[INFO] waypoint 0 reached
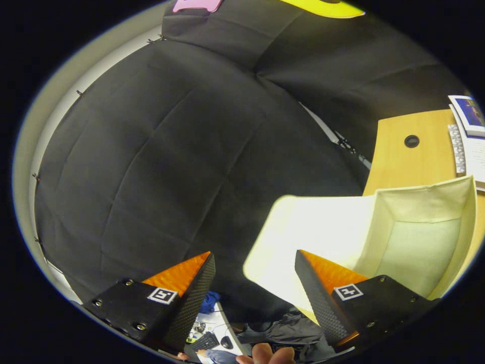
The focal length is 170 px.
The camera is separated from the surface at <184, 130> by twenty-four inches.
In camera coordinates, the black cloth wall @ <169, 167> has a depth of twenty-three inches.
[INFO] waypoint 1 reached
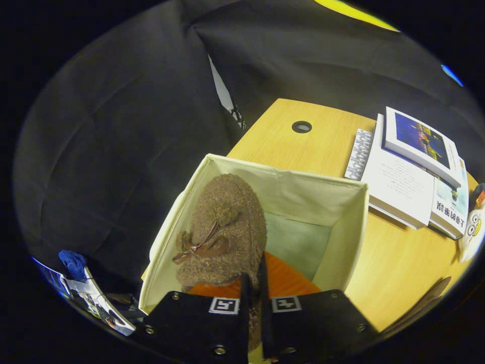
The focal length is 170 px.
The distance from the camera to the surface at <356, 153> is twelve inches.
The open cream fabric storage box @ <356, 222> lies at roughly five inches from the camera.
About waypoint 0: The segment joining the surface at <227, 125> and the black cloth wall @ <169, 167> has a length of twelve inches.
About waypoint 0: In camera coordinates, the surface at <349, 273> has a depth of three inches.
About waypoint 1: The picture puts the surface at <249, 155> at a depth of seventeen inches.
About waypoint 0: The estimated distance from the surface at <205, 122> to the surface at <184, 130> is four inches.
